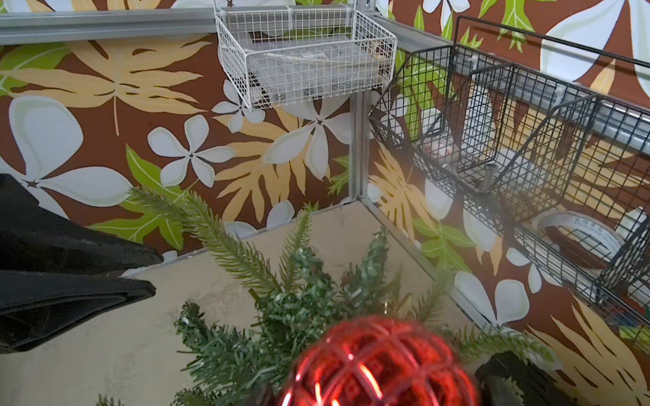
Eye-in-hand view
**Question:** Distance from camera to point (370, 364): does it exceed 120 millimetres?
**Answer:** No

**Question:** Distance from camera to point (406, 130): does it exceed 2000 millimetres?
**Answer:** No

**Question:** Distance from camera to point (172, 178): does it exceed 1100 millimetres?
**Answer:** No

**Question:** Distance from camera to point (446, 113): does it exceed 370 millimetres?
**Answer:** Yes

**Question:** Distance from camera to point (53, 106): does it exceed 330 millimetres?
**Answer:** Yes

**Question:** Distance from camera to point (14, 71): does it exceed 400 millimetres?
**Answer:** Yes

